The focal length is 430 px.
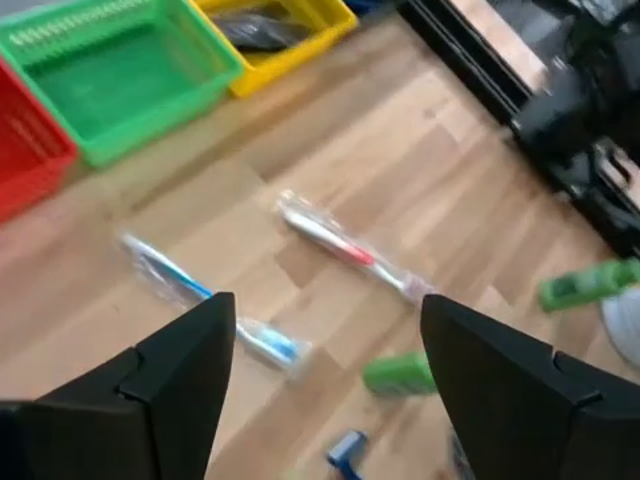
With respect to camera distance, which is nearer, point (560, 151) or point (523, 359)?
point (523, 359)

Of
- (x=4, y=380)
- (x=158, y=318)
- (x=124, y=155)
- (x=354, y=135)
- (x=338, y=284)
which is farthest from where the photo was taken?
(x=354, y=135)

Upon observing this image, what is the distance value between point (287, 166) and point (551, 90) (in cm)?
41.5

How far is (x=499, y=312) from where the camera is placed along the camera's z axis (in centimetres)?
45.9

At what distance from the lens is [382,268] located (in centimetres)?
41.1

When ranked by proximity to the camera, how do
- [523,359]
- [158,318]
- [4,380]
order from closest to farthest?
[523,359], [4,380], [158,318]

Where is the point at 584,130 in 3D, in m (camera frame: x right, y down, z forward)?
(0.307, -0.128, 0.523)

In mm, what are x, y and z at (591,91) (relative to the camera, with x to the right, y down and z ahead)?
(311, -171, 517)

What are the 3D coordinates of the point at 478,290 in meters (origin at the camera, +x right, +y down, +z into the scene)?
(0.162, 0.052, 0.458)

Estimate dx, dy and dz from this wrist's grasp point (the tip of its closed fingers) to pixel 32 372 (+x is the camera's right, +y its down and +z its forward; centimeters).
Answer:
(-18.9, 6.7, 15.6)

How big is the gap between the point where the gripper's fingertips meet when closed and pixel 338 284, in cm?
28.0

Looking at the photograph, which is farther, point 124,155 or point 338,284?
point 338,284

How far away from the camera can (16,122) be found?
0.30 meters

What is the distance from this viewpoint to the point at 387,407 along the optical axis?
0.37m

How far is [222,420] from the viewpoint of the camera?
306mm

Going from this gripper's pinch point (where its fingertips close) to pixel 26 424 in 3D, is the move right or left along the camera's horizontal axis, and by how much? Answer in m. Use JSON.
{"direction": "left", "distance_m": 0.026}

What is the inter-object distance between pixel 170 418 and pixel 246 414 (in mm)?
273

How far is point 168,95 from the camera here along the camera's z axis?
0.38 metres

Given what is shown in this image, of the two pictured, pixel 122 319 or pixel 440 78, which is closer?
pixel 122 319

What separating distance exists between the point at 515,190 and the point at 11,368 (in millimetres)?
535

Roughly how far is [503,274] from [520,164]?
0.17 m

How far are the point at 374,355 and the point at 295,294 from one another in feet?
0.29

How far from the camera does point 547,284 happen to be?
1.602 ft

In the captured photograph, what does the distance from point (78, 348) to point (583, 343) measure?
504 mm

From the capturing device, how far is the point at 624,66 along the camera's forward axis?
0.47 m

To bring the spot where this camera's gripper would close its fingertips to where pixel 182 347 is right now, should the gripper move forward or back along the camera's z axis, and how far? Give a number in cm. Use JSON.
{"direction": "back", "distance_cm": 3.6}

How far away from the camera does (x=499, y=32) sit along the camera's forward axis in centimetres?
63.4
